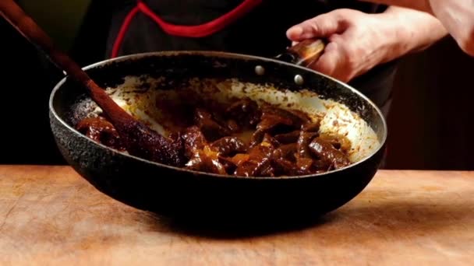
<question>Check the length of the pan rim at (231, 57).
[1] 473 mm
[2] 300 mm
[3] 190 mm
[4] 120 mm</question>
<answer>[2]</answer>
<question>Between the pan rim at (231, 57) and the frying pan at (215, 187), which is nearer the lens?
[1] the frying pan
[2] the pan rim</question>
<answer>[1]</answer>
